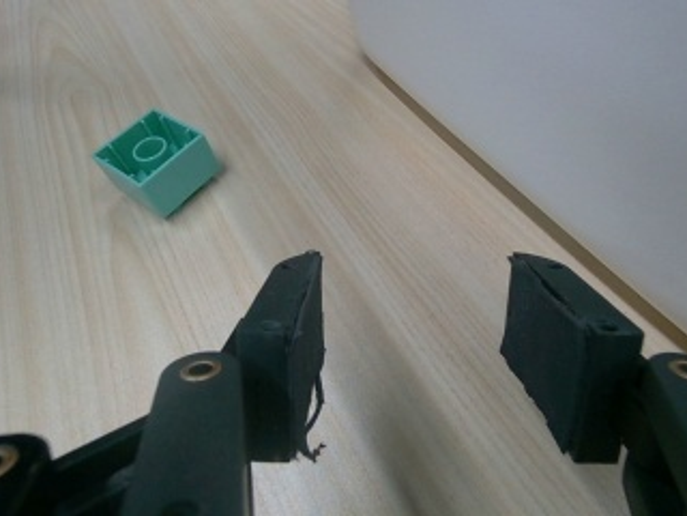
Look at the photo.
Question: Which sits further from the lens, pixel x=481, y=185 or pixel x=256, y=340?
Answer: Pixel x=481, y=185.

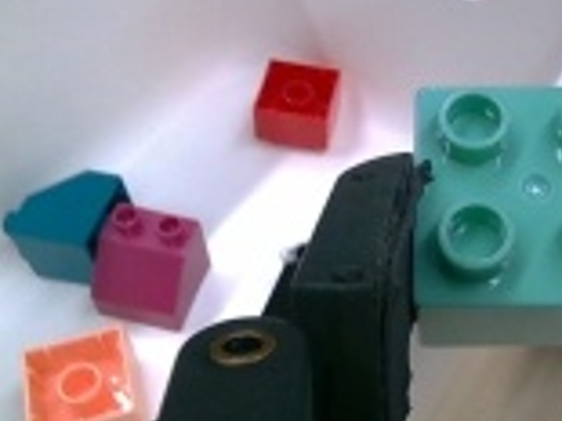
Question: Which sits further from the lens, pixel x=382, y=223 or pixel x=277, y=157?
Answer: Pixel x=277, y=157.

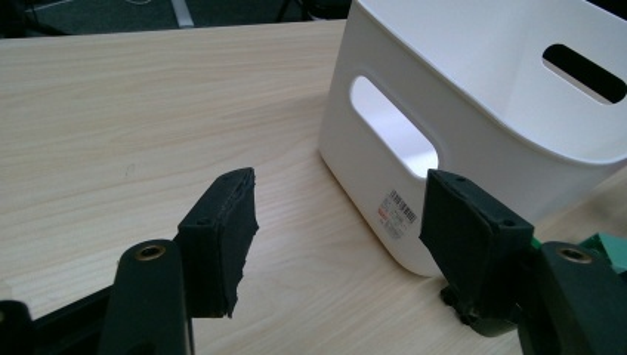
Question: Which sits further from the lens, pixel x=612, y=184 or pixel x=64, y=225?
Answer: Pixel x=612, y=184.

